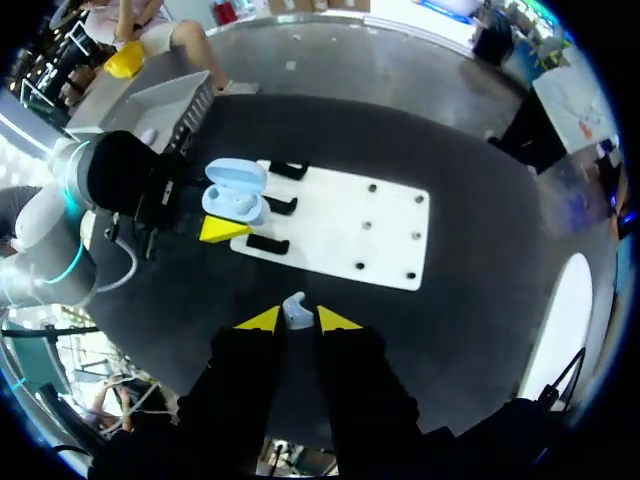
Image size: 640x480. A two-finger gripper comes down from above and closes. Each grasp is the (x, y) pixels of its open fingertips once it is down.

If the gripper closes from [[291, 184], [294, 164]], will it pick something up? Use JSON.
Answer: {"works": true}

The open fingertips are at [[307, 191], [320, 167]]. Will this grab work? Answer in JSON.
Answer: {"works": false, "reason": "slips"}

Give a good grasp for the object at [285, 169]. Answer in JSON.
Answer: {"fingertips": [[288, 185], [292, 163]]}

